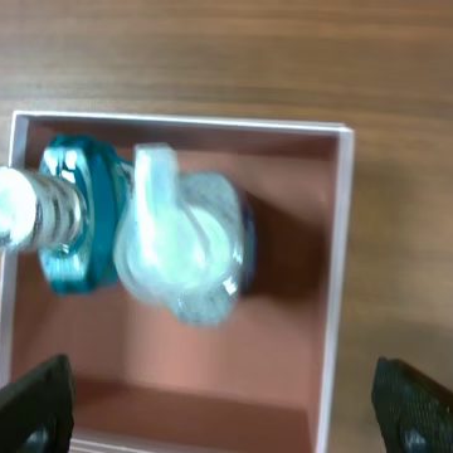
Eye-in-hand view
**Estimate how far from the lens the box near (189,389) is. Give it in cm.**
About 31.8 cm.

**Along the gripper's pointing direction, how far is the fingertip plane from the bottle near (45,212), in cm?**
About 6.8 cm.

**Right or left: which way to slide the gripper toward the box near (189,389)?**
Left.

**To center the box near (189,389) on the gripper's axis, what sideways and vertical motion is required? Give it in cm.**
Left 3.6 cm, then down 17.7 cm.

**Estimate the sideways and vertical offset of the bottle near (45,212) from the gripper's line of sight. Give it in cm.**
Left 7.1 cm, then up 1.2 cm.

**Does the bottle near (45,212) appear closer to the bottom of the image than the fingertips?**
No.

